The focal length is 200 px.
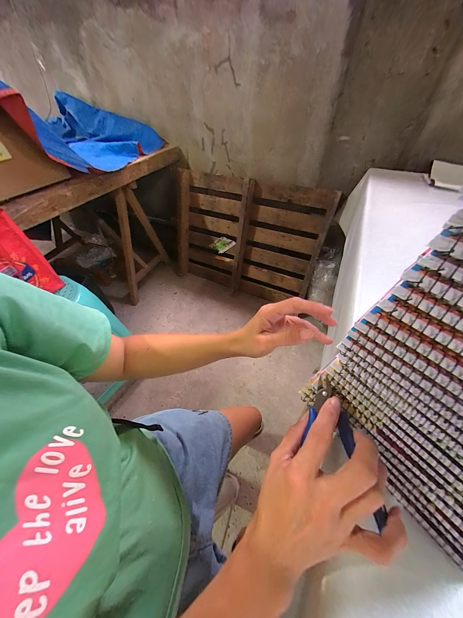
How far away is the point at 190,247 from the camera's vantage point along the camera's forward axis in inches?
61.24

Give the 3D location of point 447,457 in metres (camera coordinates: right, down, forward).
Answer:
(0.168, 0.116, 0.160)

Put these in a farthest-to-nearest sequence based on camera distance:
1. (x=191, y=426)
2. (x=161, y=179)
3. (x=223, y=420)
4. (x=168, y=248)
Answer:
(x=168, y=248), (x=161, y=179), (x=223, y=420), (x=191, y=426)

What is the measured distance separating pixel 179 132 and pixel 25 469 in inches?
59.88

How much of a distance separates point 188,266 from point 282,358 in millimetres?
995

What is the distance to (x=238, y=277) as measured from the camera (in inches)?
58.55

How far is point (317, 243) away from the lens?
114.6 cm

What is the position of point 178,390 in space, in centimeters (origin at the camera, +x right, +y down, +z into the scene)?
(-27.7, 42.8, 107.6)

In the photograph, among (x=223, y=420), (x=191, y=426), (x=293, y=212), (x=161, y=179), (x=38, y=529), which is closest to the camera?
(x=38, y=529)

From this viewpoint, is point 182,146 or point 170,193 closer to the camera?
point 182,146

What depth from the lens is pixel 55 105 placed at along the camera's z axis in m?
1.31

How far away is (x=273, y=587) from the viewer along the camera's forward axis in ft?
0.52

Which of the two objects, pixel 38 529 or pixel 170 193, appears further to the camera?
pixel 170 193

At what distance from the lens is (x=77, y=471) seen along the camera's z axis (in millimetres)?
176

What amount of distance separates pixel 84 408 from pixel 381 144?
4.221 ft

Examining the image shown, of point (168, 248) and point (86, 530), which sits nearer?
point (86, 530)

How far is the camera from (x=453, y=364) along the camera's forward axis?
12.1 cm

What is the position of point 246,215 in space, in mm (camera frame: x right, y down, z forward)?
(93, -578, 1259)

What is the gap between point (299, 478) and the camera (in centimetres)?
16.6

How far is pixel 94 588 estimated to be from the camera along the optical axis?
0.501 ft

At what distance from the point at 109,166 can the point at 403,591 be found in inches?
57.92

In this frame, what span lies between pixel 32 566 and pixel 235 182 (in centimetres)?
140.5

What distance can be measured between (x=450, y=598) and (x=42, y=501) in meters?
0.34
